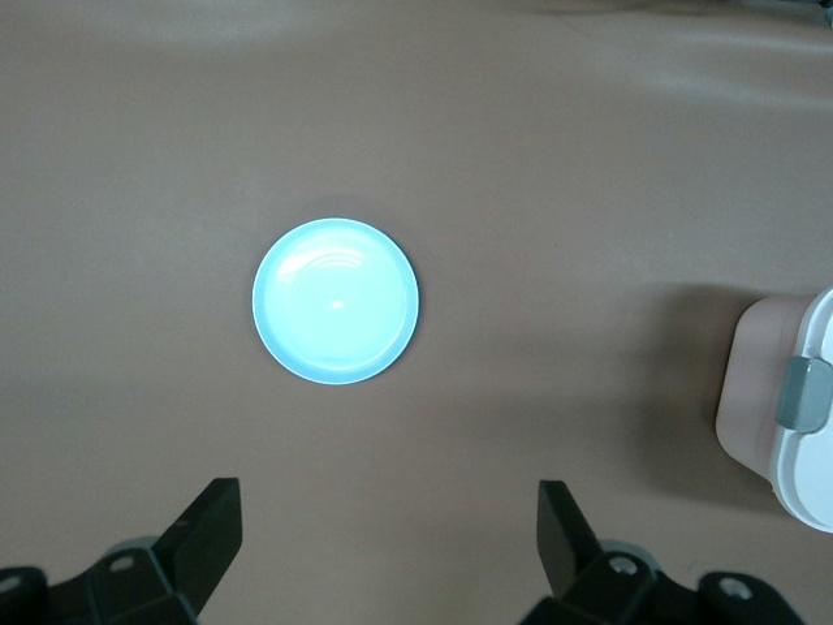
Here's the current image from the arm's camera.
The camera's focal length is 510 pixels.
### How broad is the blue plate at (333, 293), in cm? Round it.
19 centimetres.

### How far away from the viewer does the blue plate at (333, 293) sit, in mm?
575 millimetres.

